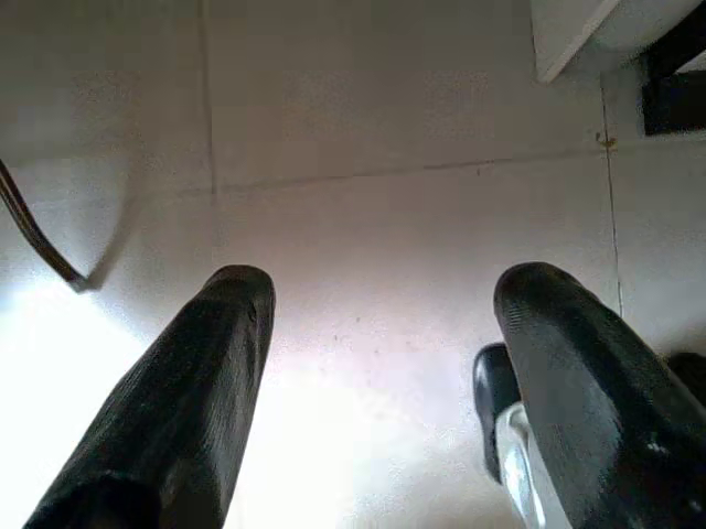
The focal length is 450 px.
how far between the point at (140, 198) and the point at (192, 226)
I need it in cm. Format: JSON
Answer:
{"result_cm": 9}
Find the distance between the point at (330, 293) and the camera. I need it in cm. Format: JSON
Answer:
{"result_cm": 65}
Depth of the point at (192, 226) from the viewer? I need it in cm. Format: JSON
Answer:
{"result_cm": 66}
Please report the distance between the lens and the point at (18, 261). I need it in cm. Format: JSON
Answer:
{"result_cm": 67}
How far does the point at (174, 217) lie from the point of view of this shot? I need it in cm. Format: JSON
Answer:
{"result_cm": 66}
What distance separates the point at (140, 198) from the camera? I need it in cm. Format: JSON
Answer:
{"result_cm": 67}
